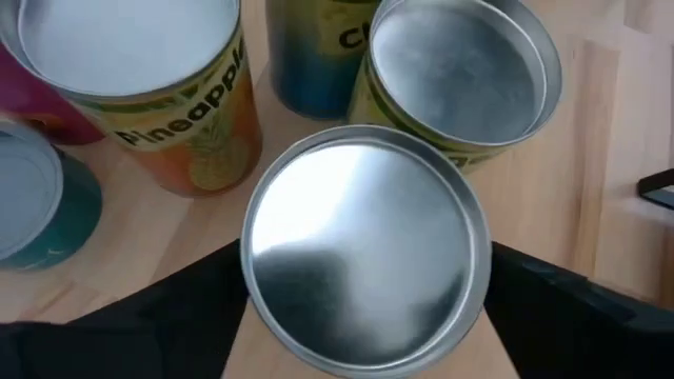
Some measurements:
(1) does the silver-topped can at pixel (363, 247) fall within 8 millimetres of gripper tips
(yes/no)
Solution: no
(2) What move in the plane at right angles to the fingers makes the tool tip face the pineapple can at pixel (137, 63) head-on?
Solution: left 70 millimetres, then up 56 millimetres
(3) Test item: indicate whether the low teal can at pixel (32, 200) is located left or right of the gripper.
Solution: left
(4) Robot, how far forward along the tool axis is the pineapple can at pixel (137, 63) from your fingertips?
Solution: 12 millimetres
(5) Along the gripper's pointing direction, how far is the fingertip plane from the low teal can at pixel (32, 200)?
Solution: 41 millimetres
